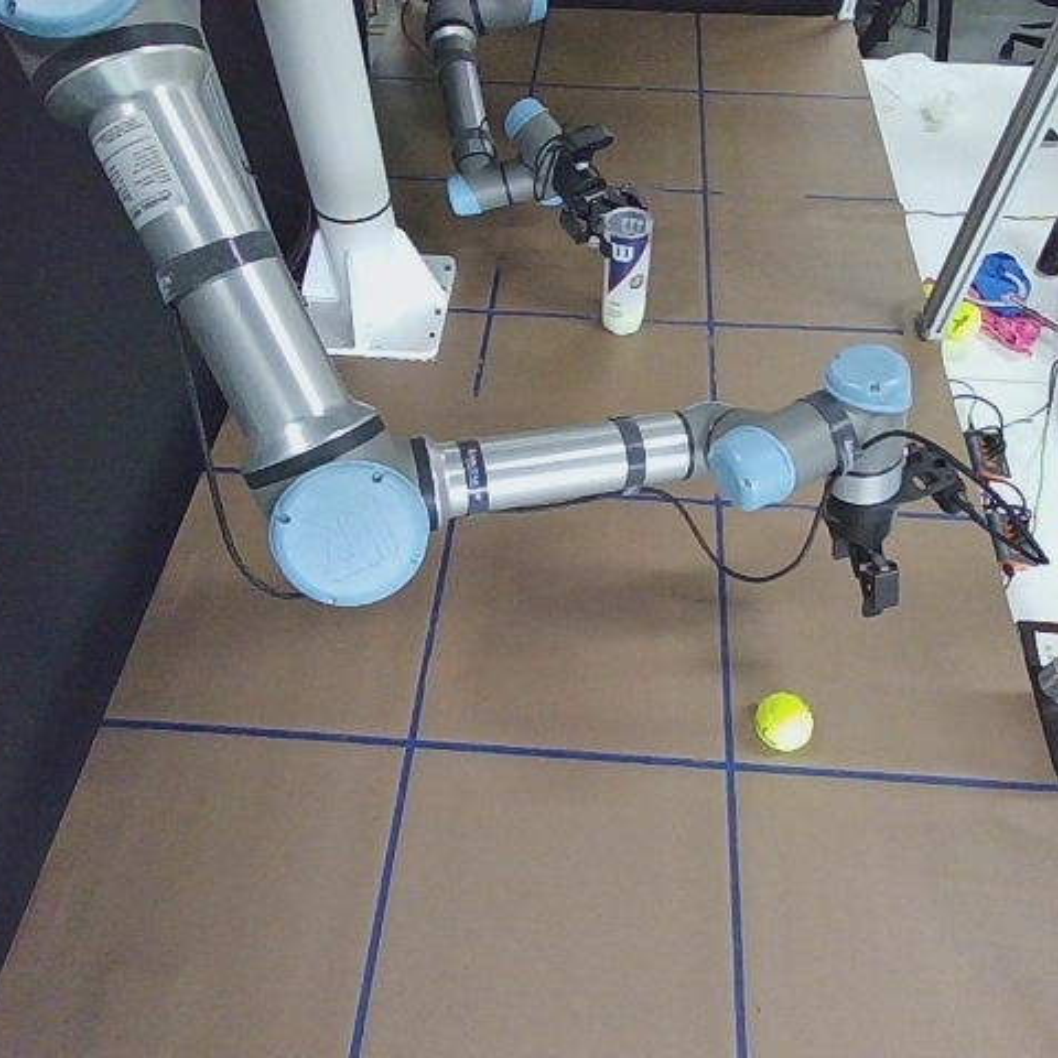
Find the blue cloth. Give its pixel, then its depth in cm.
(1001, 276), 167.8 cm
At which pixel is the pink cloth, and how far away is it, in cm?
(1021, 333), 157.2 cm
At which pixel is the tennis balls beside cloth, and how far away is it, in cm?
(966, 320), 155.1 cm
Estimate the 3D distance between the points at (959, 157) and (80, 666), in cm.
210.3
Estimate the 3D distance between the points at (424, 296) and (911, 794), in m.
1.087
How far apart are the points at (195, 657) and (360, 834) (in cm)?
34.0
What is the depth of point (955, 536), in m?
1.198
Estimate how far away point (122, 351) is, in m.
1.162
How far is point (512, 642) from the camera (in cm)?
110.1
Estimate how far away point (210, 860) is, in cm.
94.1
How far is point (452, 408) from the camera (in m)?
1.351
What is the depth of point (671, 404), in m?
1.350
